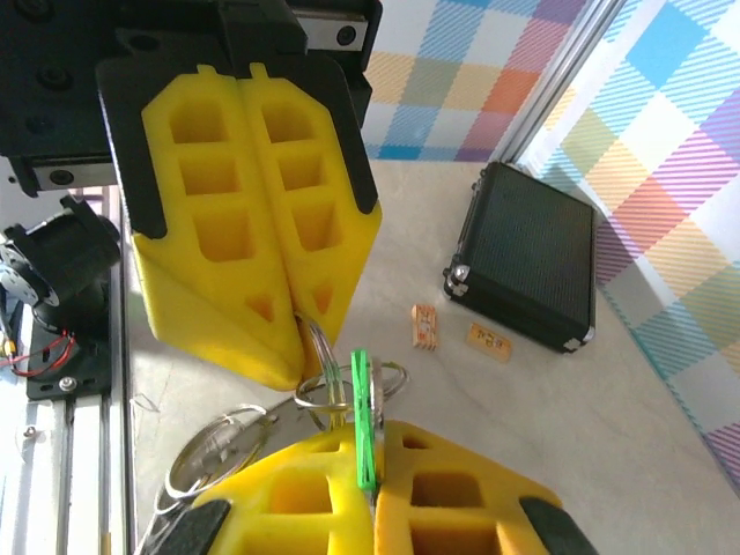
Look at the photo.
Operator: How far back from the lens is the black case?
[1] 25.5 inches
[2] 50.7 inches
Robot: [1] 25.5 inches
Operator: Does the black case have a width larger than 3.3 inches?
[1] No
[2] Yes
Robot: [2] Yes
